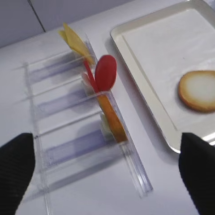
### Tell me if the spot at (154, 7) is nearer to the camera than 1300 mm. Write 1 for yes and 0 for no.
1

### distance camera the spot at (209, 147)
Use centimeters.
about 9.9 cm

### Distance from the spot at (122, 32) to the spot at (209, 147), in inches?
about 20.0 in

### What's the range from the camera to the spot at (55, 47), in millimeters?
about 584 mm

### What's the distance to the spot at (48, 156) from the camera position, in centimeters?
about 43.3 cm

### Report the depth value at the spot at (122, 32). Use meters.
about 0.560 m

